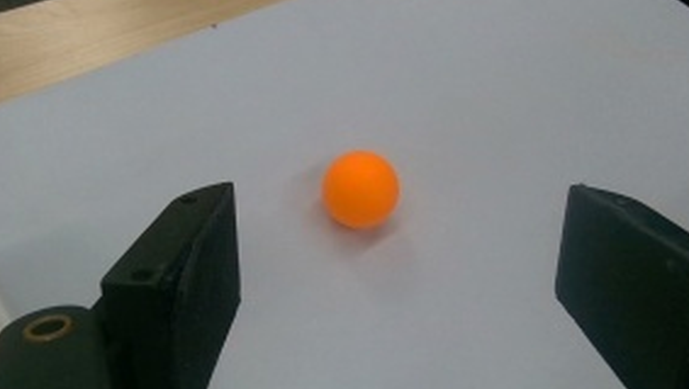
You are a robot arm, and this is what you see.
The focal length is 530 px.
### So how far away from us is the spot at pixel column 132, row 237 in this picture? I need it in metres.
roughly 0.264 metres

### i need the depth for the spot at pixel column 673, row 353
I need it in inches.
roughly 2.9 inches

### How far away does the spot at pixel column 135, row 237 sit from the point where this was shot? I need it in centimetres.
roughly 26.4 centimetres

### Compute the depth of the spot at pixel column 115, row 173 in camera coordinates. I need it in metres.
roughly 0.284 metres

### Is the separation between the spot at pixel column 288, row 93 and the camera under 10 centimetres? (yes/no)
no

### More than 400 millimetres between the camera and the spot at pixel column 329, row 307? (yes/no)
no

